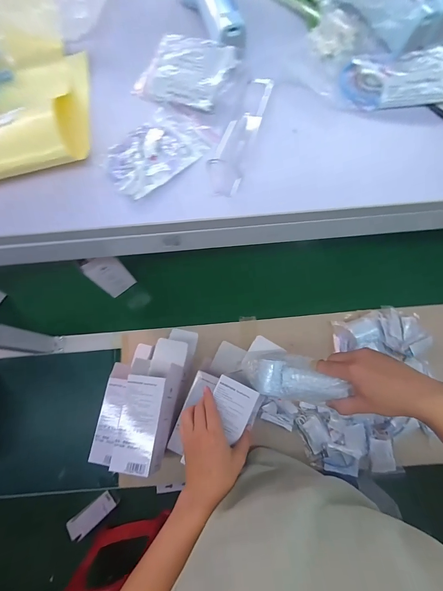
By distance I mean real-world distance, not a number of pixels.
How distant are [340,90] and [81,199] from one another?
0.276 metres

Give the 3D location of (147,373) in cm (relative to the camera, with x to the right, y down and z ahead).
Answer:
(-15.8, 16.8, 59.0)

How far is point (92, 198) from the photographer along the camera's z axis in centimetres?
25.6

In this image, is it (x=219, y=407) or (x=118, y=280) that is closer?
(x=219, y=407)

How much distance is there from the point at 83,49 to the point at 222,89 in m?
0.181

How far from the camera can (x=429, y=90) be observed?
261 millimetres

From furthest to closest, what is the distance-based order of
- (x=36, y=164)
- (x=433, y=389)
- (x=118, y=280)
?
(x=118, y=280), (x=433, y=389), (x=36, y=164)

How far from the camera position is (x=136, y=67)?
11.96 inches

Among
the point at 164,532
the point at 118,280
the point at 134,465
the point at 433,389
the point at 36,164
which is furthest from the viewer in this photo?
the point at 118,280

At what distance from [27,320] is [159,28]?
804 mm

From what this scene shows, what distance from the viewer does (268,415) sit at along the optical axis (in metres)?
0.618

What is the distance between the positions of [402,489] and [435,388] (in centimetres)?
134.6

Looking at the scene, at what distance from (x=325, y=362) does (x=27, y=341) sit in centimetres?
67.2

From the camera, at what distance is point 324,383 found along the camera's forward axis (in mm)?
399

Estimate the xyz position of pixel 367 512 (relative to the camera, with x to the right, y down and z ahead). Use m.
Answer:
(0.190, 0.281, 0.358)

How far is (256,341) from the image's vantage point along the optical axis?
53.6 centimetres

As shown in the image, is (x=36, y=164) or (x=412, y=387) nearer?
(x=36, y=164)

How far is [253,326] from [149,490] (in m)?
1.025

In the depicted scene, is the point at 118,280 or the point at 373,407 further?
the point at 118,280

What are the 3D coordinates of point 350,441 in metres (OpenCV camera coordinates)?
(0.277, 0.314, 0.594)

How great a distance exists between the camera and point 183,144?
0.264 m

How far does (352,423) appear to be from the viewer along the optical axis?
59.8 centimetres

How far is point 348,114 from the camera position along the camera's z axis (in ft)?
0.900
